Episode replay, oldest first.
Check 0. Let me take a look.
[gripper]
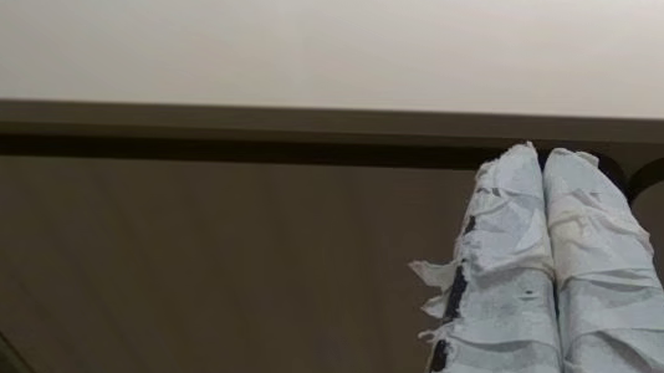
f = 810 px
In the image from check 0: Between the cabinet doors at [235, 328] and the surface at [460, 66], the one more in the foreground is the surface at [460, 66].
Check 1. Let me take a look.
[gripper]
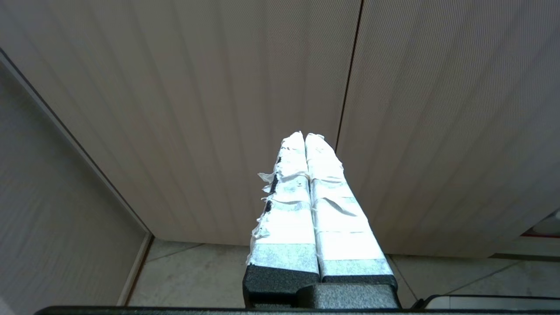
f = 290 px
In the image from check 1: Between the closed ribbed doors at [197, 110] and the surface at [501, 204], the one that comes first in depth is the closed ribbed doors at [197, 110].
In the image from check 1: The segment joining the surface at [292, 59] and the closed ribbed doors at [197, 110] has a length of 6.3 inches.
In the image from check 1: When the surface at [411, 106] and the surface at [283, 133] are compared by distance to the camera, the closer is the surface at [411, 106].
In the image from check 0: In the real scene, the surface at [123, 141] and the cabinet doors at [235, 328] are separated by 6.5 inches, point to point.
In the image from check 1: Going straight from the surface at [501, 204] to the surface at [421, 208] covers 5.6 inches.
